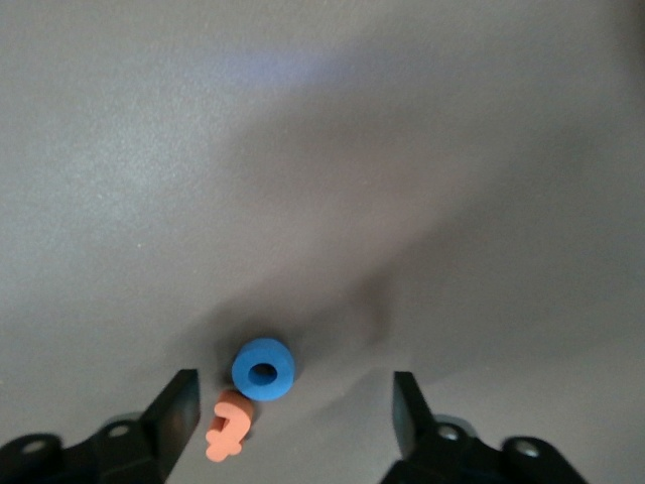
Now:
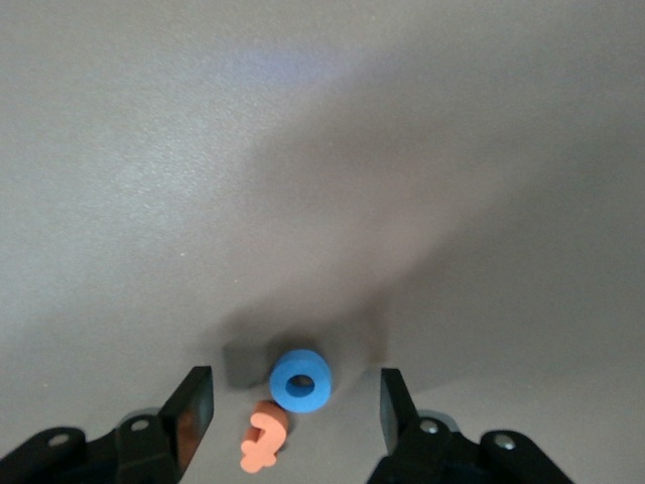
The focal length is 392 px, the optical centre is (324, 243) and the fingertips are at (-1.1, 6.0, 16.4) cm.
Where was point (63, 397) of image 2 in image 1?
[21, 394]
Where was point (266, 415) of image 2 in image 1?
[230, 405]
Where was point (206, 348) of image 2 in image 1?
[168, 339]
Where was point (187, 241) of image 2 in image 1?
[144, 232]
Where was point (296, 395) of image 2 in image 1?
[259, 383]
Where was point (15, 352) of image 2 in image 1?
out of view
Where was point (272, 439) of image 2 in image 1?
[237, 427]
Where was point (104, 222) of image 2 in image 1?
[55, 213]
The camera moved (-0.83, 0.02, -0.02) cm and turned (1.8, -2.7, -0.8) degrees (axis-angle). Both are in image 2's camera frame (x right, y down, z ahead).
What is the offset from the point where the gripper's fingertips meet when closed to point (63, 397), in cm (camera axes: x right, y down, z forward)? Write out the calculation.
Same point in image 1: (21, 394)
Lens distortion: small
Corrected for the turn = (21, 394) rotated by (-1.8, 2.7, 0.8) degrees = (44, 399)
Disparity in x = 44 - 63 = -19 px
Pixels from centre = 44 - 324 = -280 px
Depth = (focal length * move right - pixels from centre * move ahead) / disparity = (392 * (-0.83) - (-280) * (-0.02)) / (-19) = (-325.36 - 5.6) / (-19) = -330.96 / (-19) = 17.4 cm
Right of the camera: about -11.8 cm
Down from the camera: about 6.9 cm
Offset = (right, down, depth) - fingertips = (-11.8, 6.9, 17.4) - (-1.1, 6.0, 16.4) = (-10.7, 0.9, 1.0) cm
Is that point where the fingertips would close? no
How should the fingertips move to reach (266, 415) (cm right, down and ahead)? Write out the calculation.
Same point in image 1: (230, 405)
Lens distortion: small
Corrected for the turn = (230, 405) rotated by (-1.8, 2.7, 0.8) degrees = (246, 417)
Disparity in x = 246 - 266 = -20 px
Pixels from centre = 246 - 324 = -78 px
Depth = (focal length * move right - pixels from centre * move ahead) / disparity = (392 * (-0.83) - (-78) * (-0.02)) / (-20) = (-325.36 - 1.56) / (-20) = -326.92 / (-20) = 16.3 cm
Right of the camera = (x - centre x) * depth / focal length = (266 - 324) * 16.3 / 392 = -2.4 cm
Down from the camera = (y - centre y) * depth / focal length = (415 - 243) * 16.3 / 392 = 7.2 cm
Offset = (right, down, depth) - fingertips = (-2.4, 7.2, 16.3) - (-1.1, 6.0, 16.4) = (-1.3, 1.2, -0.1) cm
Is that point where the fingertips would close? maybe
